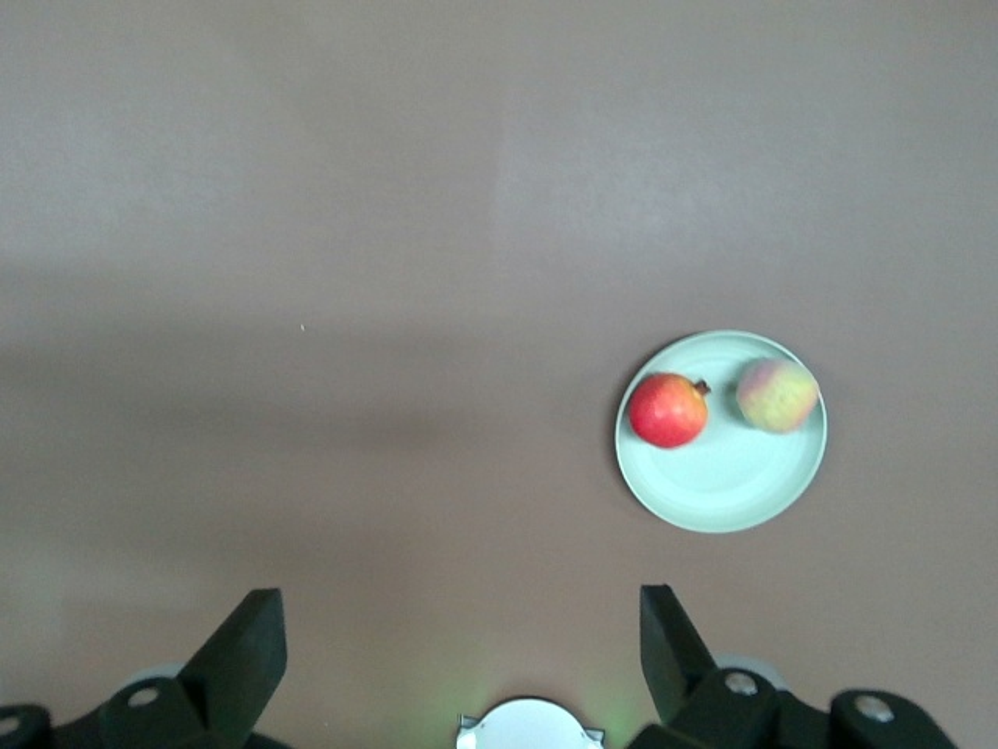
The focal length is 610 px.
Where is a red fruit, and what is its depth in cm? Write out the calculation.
Pixel: (666, 412)
Edge pixels: (629, 408), (706, 412)
Size in the image = sqrt((706 - 629)^2 + (412 - 408)^2) = 77 px
True size: about 7.7 cm
Depth = focal length * true size / size in the image = 610 * 7.7 / 77 = 61.0 cm
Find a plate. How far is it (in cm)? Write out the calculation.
Pixel: (739, 475)
Edge pixels: (616, 431), (827, 431)
Size in the image = 827 - 616 = 211 px
True size: about 22.7 cm
Depth = focal length * true size / size in the image = 610 * 22.7 / 211 = 65.6 cm
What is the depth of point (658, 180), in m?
0.623
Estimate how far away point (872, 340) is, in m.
0.643
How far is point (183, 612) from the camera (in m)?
0.758
